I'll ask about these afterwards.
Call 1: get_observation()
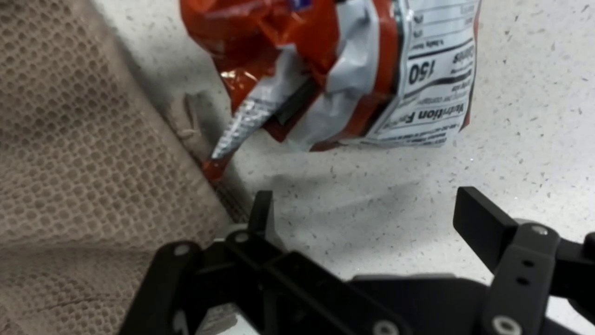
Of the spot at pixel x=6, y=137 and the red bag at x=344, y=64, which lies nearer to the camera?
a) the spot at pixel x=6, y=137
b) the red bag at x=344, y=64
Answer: b)
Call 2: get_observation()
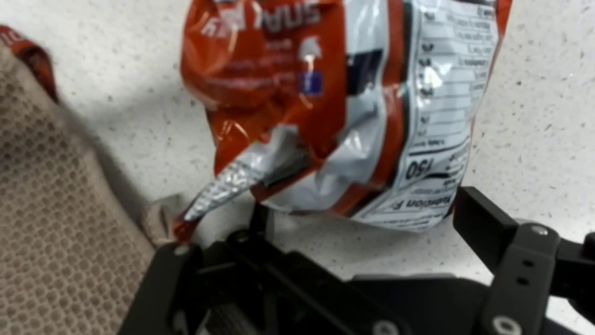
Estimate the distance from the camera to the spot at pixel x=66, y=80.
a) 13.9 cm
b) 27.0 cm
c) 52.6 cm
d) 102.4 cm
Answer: a)
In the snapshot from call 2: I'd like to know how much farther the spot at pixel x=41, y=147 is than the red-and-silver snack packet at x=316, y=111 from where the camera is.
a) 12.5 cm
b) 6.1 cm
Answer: b)
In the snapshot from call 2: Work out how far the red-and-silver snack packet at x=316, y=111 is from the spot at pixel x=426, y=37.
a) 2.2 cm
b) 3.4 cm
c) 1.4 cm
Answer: b)
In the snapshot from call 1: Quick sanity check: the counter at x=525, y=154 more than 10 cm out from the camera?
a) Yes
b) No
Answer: a)
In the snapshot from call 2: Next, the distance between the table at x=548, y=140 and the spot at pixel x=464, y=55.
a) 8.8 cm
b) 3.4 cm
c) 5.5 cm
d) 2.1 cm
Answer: a)
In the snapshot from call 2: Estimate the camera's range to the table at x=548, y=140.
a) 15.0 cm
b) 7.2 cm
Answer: a)
